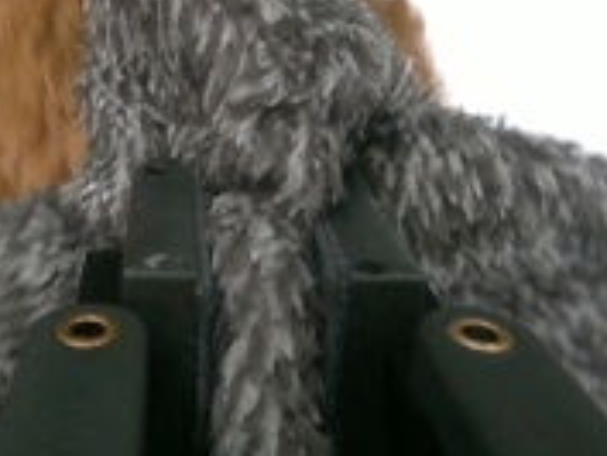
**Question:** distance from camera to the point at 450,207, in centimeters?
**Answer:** 10.3 centimeters

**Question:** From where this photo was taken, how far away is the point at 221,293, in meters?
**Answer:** 0.085 meters

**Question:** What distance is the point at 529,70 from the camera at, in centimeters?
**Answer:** 27.6 centimeters

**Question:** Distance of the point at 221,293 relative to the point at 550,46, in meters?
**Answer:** 0.231 meters

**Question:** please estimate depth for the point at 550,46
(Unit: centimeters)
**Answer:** 28.2 centimeters

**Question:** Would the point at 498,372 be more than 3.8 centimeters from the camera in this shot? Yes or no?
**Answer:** yes

